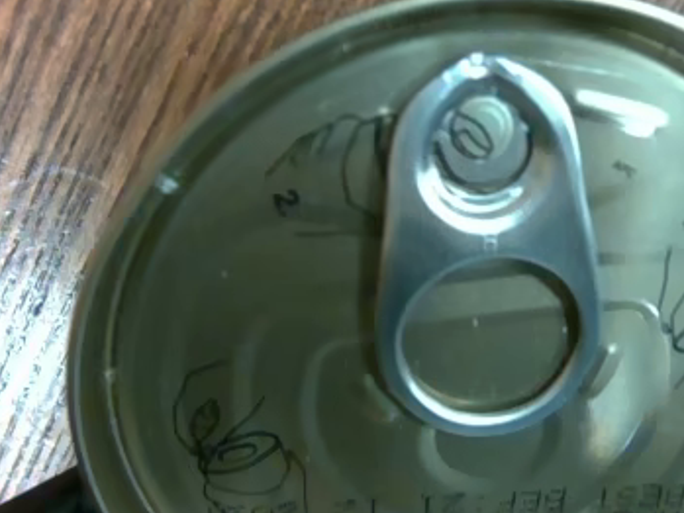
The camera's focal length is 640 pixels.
Tell me the distance from the viewpoint to the can. No need to be exact.
~7 centimeters
Where do I need to move, side to side and up and down, to be pointing at the can? No need to be exact.
1 centimeter right and 4 centimeters up
